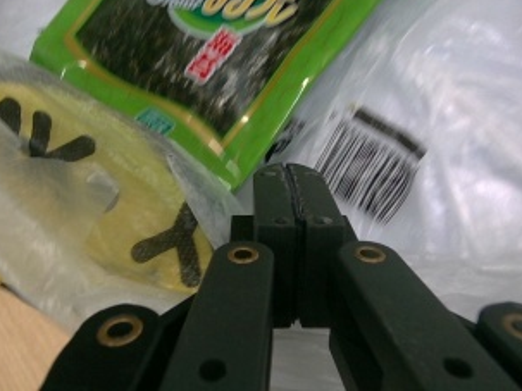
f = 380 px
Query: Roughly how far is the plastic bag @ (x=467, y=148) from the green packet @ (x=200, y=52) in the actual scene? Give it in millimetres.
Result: 92 mm
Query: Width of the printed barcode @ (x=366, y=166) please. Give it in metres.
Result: 0.029 m
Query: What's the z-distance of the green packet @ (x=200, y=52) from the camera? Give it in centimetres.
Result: 13.0 cm
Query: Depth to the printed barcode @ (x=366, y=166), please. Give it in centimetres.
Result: 11.7 cm
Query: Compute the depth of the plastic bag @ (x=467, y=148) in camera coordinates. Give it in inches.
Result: 4.3 in
